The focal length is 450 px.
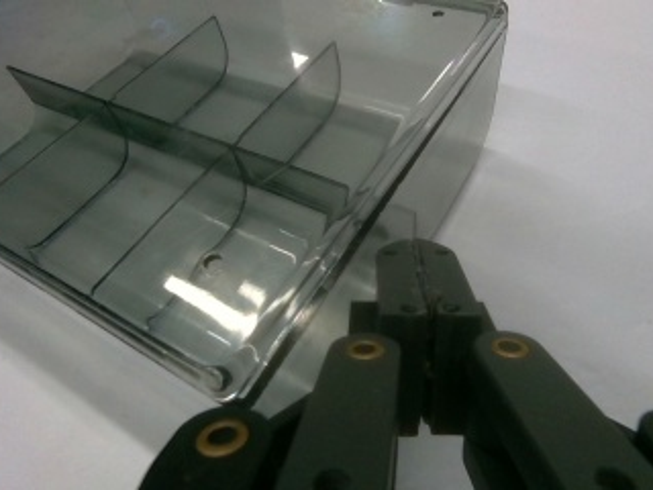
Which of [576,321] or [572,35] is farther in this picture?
[572,35]

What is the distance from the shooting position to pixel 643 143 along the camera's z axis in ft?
0.49

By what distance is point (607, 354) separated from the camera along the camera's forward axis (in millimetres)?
111

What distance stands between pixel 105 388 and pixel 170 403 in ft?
0.07

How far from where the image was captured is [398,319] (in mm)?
71

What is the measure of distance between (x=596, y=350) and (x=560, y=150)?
76 mm

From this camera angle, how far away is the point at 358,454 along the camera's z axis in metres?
0.05

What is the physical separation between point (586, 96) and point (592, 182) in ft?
0.15

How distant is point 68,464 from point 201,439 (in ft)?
0.29

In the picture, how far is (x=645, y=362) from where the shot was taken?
108mm

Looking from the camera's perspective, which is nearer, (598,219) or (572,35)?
(598,219)

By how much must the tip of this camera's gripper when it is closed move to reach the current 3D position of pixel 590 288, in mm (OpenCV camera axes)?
(57, 6, 11)

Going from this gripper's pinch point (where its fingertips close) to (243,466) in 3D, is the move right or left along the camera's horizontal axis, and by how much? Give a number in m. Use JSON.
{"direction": "left", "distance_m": 0.029}

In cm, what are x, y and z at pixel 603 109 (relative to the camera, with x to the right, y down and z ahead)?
(10.7, -5.3, 16.1)

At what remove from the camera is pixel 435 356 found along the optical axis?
0.232 ft

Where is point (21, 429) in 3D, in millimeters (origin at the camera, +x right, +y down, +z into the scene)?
(-83, 51, 129)

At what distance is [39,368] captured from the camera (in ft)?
0.46

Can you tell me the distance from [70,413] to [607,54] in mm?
236

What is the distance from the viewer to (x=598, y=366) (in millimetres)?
110

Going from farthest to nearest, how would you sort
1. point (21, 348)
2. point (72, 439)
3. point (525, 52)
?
point (525, 52), point (21, 348), point (72, 439)

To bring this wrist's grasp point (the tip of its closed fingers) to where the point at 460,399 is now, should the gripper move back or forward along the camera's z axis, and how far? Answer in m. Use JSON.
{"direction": "back", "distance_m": 0.040}

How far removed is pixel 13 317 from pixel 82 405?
0.05 meters

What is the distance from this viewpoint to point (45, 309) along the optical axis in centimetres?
14.8

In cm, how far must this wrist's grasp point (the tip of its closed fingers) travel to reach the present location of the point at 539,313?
4.4

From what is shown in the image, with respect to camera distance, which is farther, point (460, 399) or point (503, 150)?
point (503, 150)

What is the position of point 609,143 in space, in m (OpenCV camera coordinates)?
(0.102, -0.037, 0.151)

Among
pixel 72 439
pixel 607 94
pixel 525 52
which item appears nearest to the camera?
pixel 72 439
